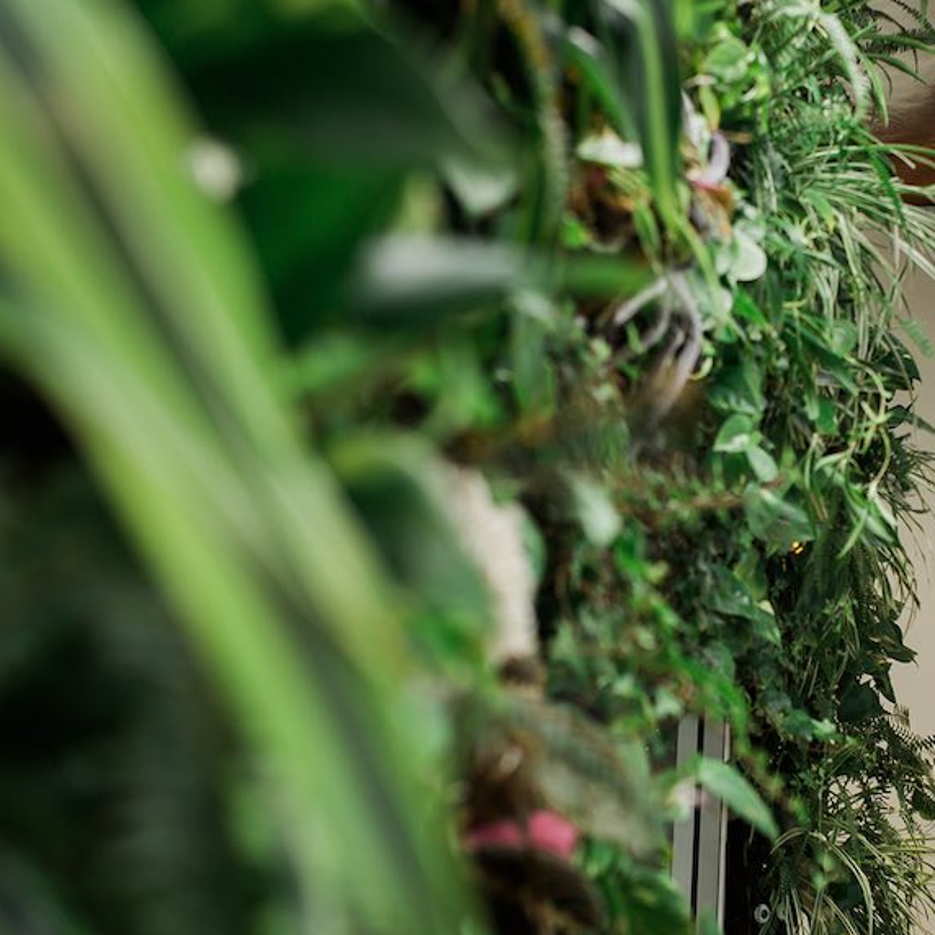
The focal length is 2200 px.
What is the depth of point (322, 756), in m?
1.27
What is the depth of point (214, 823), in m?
1.29
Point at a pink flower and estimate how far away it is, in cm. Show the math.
Pixel: (528, 834)
Opposite edges: (466, 837), (581, 832)
Apparent span = √((581 - 466)² + (837 - 832)²) = 115 px
True span ≈ 8.0 cm
Distance from the camera = focal length × true span / apparent span = 2200 × 8.0 / 115 = 153.0 cm
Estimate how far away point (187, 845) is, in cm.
128.3
